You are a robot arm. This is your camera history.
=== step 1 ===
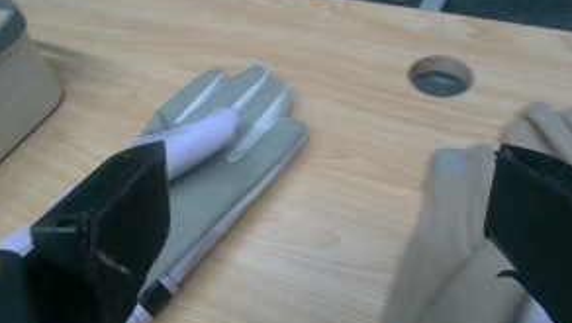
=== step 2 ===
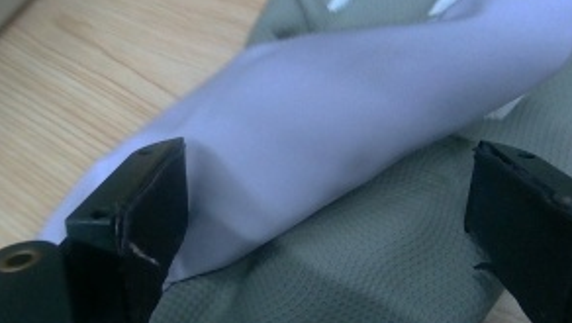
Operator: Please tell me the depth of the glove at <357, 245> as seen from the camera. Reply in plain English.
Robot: The photo places the glove at <357, 245> at a depth of 3.7 inches.
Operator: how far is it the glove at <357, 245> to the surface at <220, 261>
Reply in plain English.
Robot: Between the glove at <357, 245> and the surface at <220, 261>, the distance is 1.2 inches.
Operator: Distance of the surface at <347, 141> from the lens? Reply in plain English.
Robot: From where the picture was taken, the surface at <347, 141> is about 3.5 inches away.
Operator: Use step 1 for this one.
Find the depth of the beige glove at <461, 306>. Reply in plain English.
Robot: The estimated depth of the beige glove at <461, 306> from the camera is 8.5 inches.
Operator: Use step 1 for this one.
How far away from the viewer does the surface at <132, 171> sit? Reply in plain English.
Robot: The surface at <132, 171> appears at a camera distance of 3.1 inches.
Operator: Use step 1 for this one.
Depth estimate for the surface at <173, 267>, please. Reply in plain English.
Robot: Measured from the camera, the surface at <173, 267> is 9.6 inches away.
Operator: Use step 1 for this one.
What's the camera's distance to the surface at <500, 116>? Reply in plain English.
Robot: The depth of the surface at <500, 116> is 12.1 inches.
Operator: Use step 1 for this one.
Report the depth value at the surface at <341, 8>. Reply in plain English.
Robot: Relative to the camera, the surface at <341, 8> sits at a depth of 16.3 inches.
